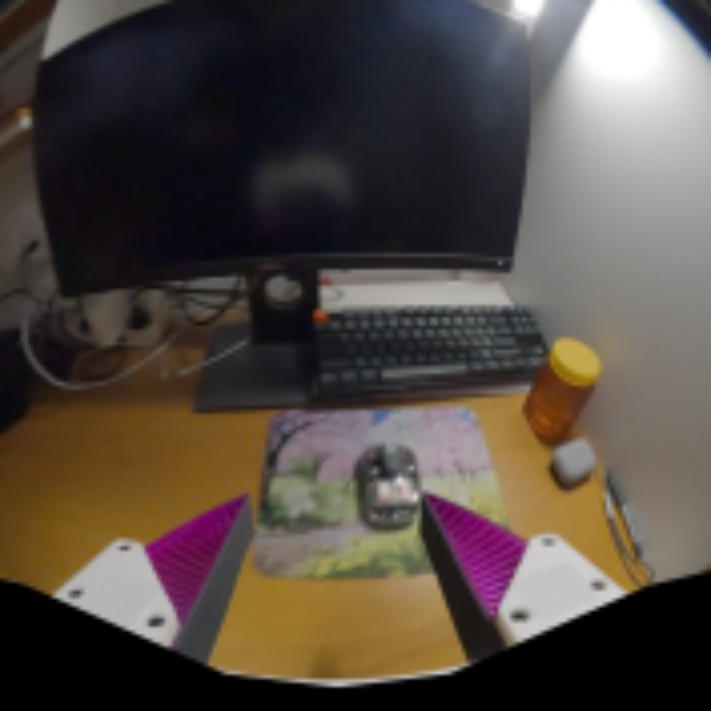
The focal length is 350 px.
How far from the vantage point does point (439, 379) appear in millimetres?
445

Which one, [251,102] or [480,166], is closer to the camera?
[251,102]

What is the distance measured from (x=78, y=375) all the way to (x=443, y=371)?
58.7cm

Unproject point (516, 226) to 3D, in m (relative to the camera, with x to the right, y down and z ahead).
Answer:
(0.189, -0.151, 0.361)

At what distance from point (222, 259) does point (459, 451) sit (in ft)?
1.136

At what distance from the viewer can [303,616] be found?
0.249 m

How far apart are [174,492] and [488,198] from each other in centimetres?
47.5

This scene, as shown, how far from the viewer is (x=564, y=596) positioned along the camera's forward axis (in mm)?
64

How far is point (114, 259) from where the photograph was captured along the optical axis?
30.5cm

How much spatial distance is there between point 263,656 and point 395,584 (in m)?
0.144

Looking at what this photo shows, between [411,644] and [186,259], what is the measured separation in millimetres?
436

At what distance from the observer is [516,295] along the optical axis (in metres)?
0.580

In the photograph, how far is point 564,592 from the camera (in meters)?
0.065

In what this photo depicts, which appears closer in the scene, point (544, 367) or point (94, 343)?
point (544, 367)

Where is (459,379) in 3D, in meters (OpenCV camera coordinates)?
(0.139, 0.031, 0.452)

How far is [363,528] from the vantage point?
0.323 m

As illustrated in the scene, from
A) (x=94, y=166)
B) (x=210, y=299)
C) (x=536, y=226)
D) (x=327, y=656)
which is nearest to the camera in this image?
(x=327, y=656)

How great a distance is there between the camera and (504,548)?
101 millimetres

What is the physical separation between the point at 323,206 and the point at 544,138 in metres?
0.406

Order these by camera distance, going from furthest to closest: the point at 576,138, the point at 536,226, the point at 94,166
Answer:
the point at 536,226 → the point at 576,138 → the point at 94,166

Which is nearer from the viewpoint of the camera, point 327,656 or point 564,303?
point 327,656

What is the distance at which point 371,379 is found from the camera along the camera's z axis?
1.399ft

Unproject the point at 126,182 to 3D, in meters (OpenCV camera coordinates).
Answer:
(-0.226, -0.177, 0.263)
